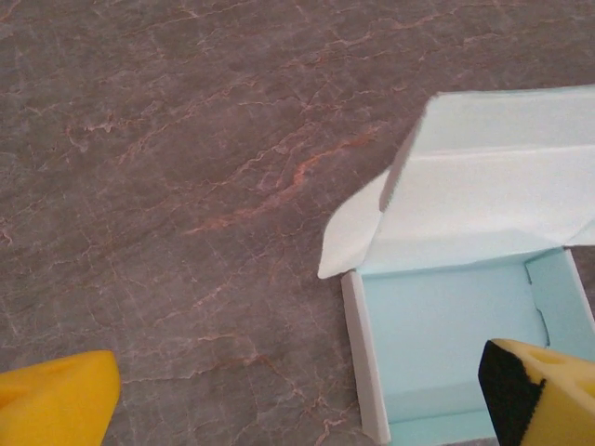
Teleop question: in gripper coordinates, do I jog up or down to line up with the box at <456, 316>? Down.
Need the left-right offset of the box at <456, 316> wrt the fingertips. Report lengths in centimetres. 11.7cm to the right.
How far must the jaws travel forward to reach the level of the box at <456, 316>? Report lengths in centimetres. 14.5cm.
